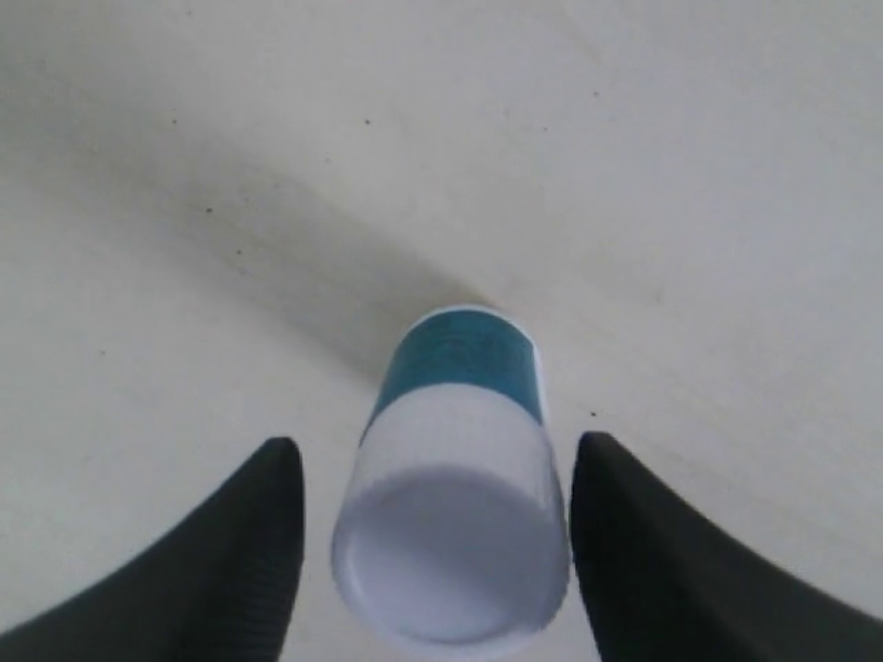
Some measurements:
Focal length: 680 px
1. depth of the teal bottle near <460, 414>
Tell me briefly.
11.0 cm.
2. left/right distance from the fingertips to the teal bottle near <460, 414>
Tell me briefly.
Looks like 0.4 cm to the right.
